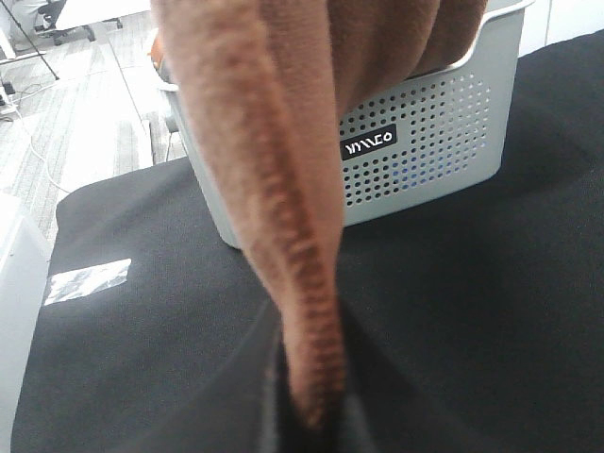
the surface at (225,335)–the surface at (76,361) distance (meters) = 0.137
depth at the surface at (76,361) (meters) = 0.426
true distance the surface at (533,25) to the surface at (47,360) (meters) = 0.864
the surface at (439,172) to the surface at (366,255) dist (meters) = 0.108
